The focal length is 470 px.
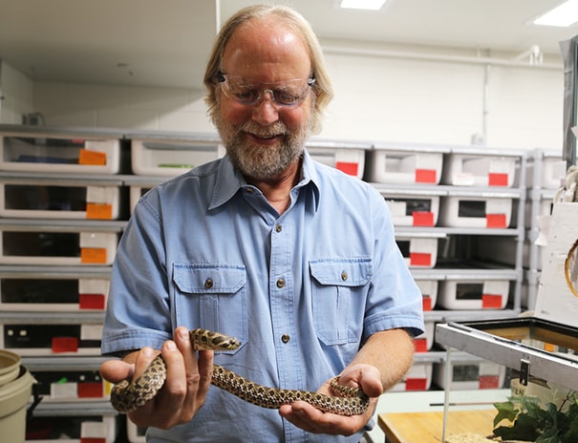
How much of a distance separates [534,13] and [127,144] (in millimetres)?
3121

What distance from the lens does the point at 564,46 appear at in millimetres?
1685

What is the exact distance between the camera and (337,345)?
1.23 metres

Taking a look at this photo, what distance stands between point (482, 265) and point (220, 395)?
10.1 feet

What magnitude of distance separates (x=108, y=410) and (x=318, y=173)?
2.41 m

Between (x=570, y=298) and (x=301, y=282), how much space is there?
0.79m

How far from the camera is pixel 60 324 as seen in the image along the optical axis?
2.98 m

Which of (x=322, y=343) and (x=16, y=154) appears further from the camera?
(x=16, y=154)

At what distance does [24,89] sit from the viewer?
3.45 meters

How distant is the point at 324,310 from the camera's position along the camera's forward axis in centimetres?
124

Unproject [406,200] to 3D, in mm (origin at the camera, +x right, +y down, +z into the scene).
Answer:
(861, -158, 3408)

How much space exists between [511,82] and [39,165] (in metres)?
3.99

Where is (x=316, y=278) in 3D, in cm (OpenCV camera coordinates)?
(7, 15, 123)

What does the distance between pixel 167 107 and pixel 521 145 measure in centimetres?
323

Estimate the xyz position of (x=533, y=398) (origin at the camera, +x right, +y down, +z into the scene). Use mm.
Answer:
(638, 463, 1214)

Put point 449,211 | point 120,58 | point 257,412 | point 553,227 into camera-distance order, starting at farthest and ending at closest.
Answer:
point 449,211
point 120,58
point 553,227
point 257,412

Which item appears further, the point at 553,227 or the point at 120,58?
the point at 120,58

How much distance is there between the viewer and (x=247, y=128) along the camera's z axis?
1227mm

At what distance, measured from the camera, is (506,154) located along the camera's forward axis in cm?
338

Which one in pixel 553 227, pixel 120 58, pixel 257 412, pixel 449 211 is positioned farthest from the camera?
pixel 449 211

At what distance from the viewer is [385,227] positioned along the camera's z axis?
138 cm

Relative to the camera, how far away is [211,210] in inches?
49.8
